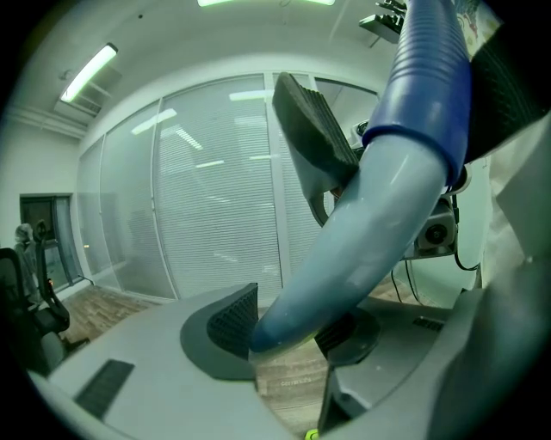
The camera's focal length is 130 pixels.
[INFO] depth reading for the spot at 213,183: 41 inches
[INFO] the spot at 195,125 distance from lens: 38 inches
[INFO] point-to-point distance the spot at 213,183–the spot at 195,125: 25 inches
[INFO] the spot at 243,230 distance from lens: 44 inches
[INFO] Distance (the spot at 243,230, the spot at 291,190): 22 inches
